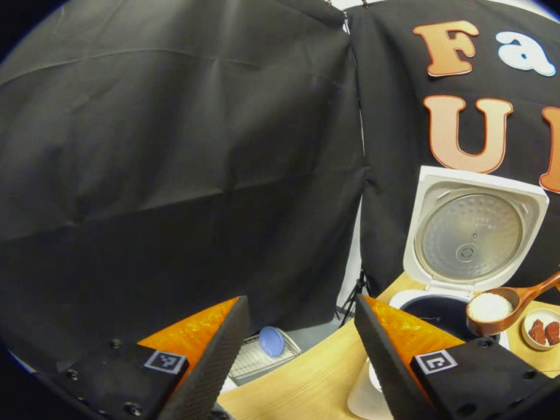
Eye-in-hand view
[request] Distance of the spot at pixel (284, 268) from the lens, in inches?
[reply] Roughly 32 in from the viewpoint.
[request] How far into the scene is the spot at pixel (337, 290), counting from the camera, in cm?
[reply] Estimated at 125 cm.
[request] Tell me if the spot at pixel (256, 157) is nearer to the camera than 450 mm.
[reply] no
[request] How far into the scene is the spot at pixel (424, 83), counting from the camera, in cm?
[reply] The depth is 62 cm.
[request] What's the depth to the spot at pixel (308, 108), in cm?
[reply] 67 cm.
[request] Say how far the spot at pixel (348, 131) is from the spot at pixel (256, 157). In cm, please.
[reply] Best guess: 44 cm.
